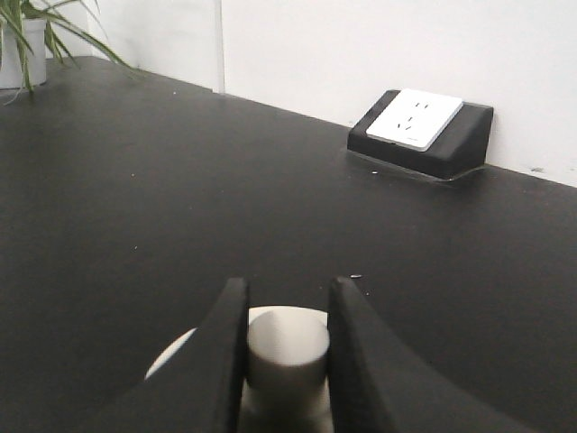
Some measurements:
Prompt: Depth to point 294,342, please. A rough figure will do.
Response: 12 centimeters.

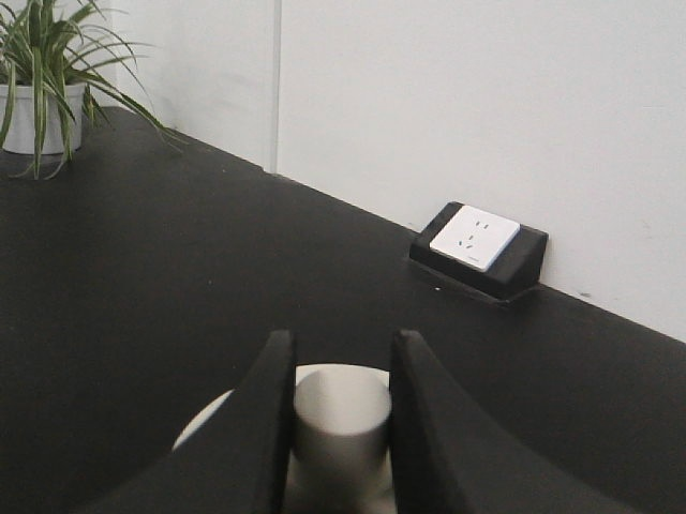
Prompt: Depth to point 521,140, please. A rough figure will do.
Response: 66 centimeters.

